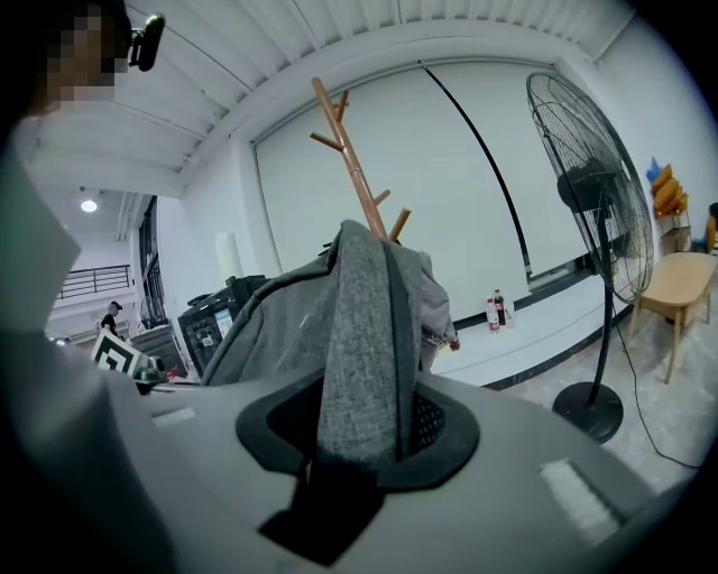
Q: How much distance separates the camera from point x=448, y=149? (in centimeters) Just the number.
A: 87
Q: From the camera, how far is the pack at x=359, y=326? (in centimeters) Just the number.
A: 9
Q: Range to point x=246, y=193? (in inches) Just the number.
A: 44
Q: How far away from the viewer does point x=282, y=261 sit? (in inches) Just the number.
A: 50
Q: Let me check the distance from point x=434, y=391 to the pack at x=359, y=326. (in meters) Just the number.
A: 0.05
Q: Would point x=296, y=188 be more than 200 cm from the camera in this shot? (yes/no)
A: no
